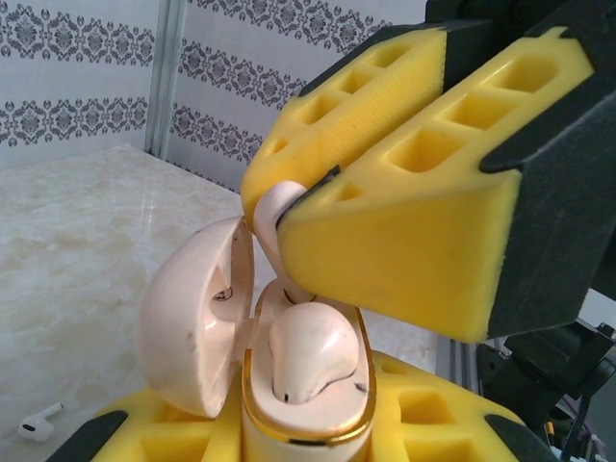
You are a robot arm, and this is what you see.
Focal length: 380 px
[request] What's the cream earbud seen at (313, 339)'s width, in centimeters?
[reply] 1.4cm
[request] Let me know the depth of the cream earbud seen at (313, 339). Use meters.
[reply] 0.060m
